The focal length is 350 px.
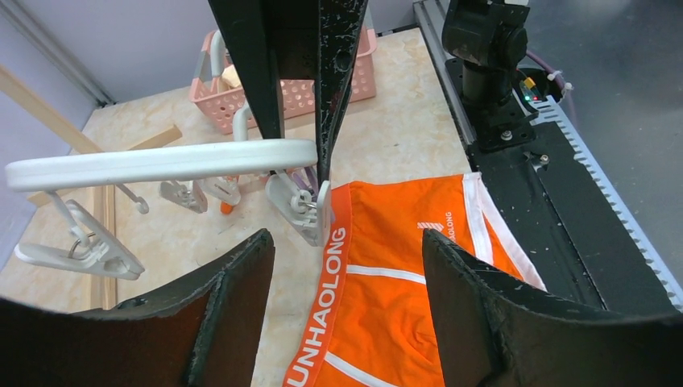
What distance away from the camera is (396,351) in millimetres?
317

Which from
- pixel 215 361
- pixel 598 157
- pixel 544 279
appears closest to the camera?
pixel 215 361

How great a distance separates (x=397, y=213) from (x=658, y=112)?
34.0cm

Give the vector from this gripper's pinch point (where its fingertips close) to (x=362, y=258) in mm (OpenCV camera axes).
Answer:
(17, 53, 241)

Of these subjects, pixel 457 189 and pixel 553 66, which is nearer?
pixel 457 189

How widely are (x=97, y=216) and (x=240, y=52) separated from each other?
505 mm

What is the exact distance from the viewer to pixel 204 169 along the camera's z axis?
13.6 centimetres

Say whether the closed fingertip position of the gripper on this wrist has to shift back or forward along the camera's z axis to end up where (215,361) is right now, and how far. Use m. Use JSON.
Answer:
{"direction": "back", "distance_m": 0.065}

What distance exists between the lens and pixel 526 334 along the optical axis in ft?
0.206

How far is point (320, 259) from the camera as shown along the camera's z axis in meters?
0.412

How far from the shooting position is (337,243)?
40.9 centimetres

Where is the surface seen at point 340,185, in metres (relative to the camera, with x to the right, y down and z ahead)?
(-0.009, -0.011, 0.470)

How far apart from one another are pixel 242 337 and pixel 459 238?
31.8 cm

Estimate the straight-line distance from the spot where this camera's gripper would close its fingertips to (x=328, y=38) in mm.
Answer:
89

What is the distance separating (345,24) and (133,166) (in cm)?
10.5

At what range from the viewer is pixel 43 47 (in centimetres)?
68.3

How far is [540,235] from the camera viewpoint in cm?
36.5

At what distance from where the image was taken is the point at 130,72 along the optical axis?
76.4 centimetres

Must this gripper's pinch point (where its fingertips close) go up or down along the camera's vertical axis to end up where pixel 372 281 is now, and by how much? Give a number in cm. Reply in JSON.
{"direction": "down", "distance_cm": 7.5}

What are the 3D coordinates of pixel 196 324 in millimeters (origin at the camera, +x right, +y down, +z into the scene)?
(-32, 28, 74)

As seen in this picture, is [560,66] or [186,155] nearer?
[186,155]

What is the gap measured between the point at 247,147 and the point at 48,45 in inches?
32.36

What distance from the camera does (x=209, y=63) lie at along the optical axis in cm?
60.9

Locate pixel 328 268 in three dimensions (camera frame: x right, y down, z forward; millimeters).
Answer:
(-21, 85, 395)

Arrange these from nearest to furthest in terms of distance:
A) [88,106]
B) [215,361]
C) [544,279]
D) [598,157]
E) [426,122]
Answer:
[215,361]
[544,279]
[598,157]
[426,122]
[88,106]

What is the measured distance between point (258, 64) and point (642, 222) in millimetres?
398
